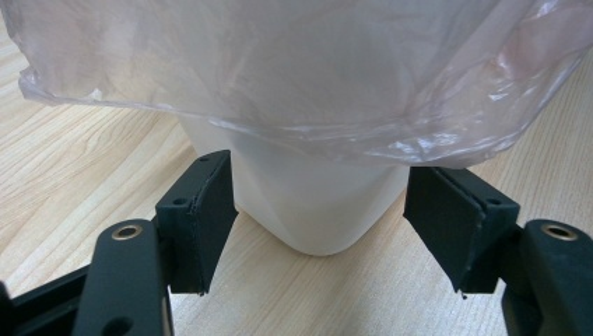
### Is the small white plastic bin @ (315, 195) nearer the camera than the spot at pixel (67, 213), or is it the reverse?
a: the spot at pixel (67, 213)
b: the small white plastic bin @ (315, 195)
b

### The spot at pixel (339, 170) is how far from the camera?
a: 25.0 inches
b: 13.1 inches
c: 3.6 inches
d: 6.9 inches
c

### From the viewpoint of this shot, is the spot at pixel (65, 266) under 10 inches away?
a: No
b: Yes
b

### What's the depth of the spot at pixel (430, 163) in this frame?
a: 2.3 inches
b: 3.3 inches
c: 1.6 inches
b

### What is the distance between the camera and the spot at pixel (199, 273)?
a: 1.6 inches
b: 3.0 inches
b

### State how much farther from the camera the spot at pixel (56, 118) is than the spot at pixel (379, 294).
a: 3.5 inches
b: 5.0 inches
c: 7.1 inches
a

